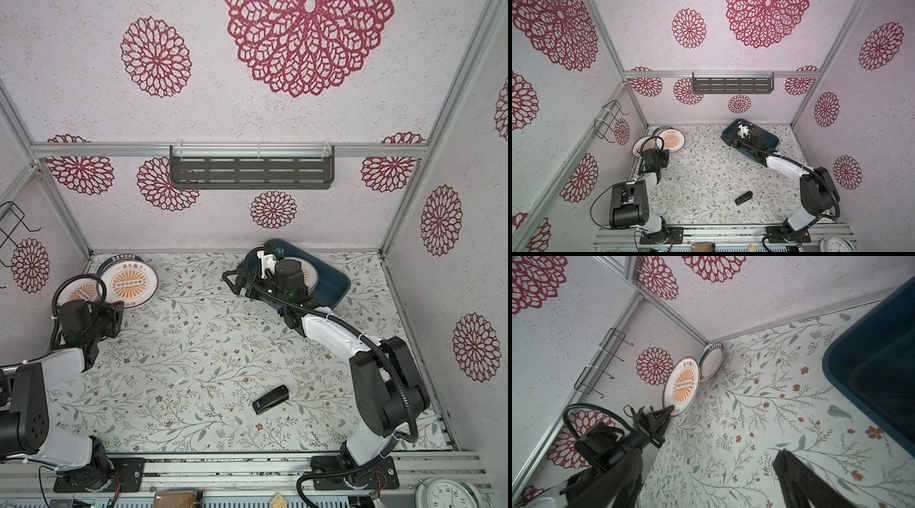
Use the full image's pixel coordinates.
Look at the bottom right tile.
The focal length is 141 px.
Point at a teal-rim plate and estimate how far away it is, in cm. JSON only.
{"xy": [711, 364], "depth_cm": 60.7}
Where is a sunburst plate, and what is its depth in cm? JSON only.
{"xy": [681, 386], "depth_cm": 44.8}
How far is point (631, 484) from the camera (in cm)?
8.3
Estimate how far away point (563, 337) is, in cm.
48.8
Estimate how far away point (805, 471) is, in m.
0.073
